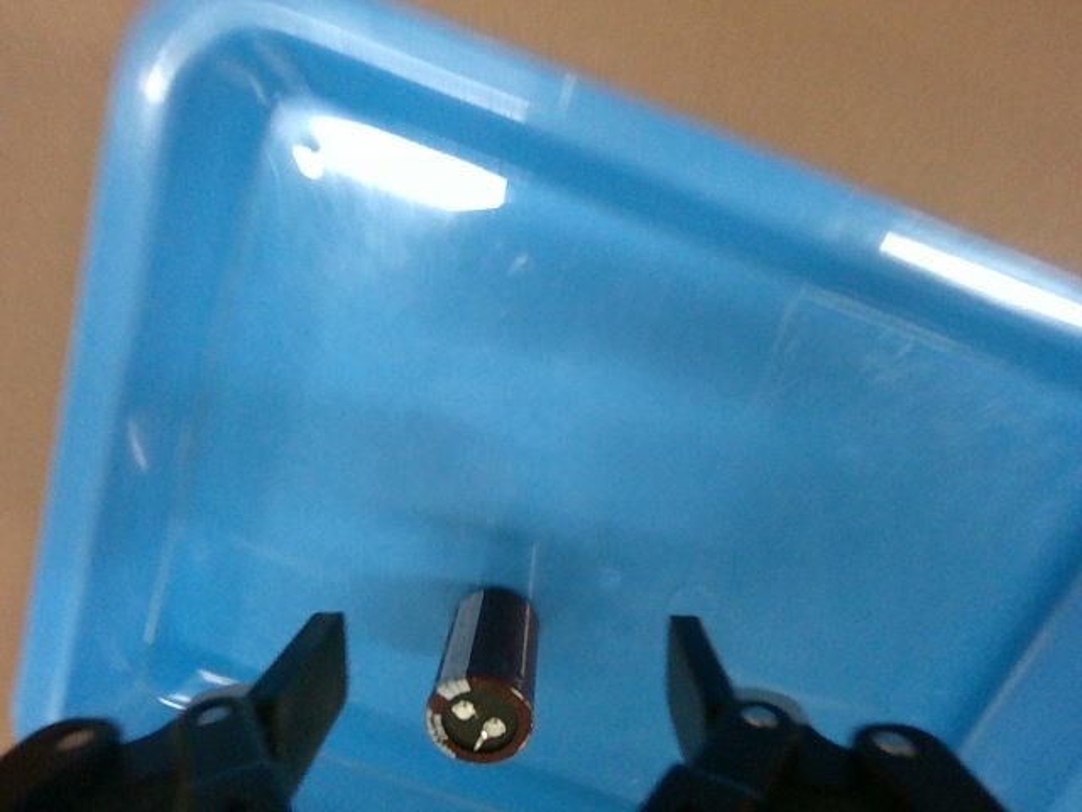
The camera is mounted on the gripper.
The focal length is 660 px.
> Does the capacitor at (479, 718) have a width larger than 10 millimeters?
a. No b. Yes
b
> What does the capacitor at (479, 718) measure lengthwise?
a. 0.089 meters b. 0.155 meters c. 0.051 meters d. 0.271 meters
c
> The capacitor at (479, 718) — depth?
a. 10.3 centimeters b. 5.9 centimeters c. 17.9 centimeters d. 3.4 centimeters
c
